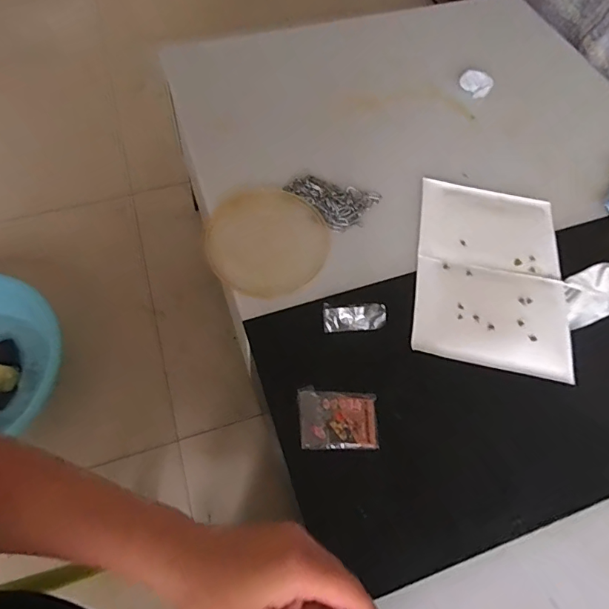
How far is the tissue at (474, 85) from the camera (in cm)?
68.7
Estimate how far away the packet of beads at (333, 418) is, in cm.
44.5
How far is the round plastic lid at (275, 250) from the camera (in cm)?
54.5
